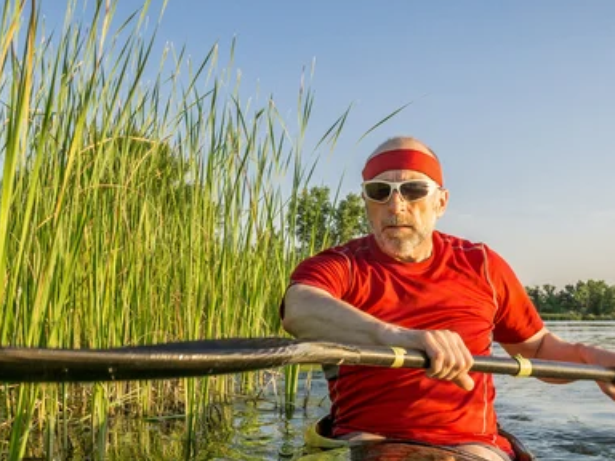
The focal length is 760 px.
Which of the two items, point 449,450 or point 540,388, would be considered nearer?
point 449,450

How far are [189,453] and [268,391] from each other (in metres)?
3.46

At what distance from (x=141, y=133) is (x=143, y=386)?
1.75m

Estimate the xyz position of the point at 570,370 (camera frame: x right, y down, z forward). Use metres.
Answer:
(0.98, 0.52, 2.78)

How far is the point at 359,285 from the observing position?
3217mm

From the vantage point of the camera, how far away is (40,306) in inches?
111

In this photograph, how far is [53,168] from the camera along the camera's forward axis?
3171 millimetres

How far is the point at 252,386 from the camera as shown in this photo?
23.4ft

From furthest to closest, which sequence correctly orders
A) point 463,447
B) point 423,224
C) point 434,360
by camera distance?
point 423,224 > point 463,447 > point 434,360

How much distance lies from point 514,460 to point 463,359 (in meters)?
0.96

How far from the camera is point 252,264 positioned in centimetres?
575

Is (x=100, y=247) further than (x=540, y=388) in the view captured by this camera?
No

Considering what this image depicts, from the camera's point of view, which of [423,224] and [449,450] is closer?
[449,450]

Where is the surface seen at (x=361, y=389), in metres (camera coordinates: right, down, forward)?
(0.22, 0.64, 3.03)

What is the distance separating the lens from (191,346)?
178 cm

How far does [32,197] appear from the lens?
260 centimetres

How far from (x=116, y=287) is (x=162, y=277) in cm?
73

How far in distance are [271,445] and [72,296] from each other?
1924 mm

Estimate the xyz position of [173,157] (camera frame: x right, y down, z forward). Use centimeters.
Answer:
(-91, -49, 518)

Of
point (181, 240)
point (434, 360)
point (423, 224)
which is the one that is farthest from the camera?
point (181, 240)

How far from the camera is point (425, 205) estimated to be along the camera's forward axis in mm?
3320

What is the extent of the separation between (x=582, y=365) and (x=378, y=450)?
38.9 inches

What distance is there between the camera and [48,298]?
303 centimetres
